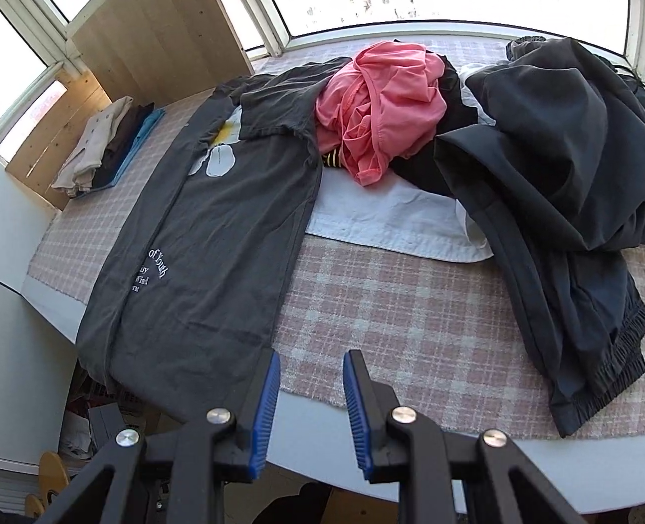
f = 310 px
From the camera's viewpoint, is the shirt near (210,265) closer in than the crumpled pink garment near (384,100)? no
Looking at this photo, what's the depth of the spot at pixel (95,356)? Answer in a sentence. The spot at pixel (95,356) appears at a camera distance of 13.3 inches.
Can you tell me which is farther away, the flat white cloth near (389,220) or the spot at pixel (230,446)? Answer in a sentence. In terms of distance to the camera, between the flat white cloth near (389,220) and the spot at pixel (230,446) the larger belongs to the flat white cloth near (389,220).
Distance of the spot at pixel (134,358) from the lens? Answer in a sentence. By my estimate, the spot at pixel (134,358) is 12.4 inches from the camera.
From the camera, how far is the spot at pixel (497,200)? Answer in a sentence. The picture puts the spot at pixel (497,200) at a depth of 8.5 inches.
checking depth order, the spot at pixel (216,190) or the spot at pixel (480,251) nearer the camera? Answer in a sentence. The spot at pixel (216,190) and the spot at pixel (480,251) differ in depth, and the closer of them is the spot at pixel (480,251).
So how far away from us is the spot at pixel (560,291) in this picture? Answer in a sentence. From where the picture was taken, the spot at pixel (560,291) is about 7.0 inches away.
